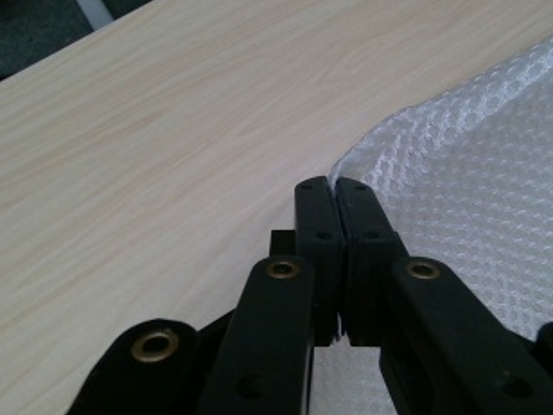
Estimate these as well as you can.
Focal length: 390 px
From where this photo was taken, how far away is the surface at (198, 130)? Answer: 29.4 centimetres
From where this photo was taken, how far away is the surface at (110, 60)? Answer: 33.4 centimetres
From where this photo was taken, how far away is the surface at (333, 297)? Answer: 8.3 centimetres
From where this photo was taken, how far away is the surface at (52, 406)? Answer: 22.9 centimetres
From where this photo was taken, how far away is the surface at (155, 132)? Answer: 29.9 centimetres
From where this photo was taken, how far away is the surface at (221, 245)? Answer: 25.6 centimetres
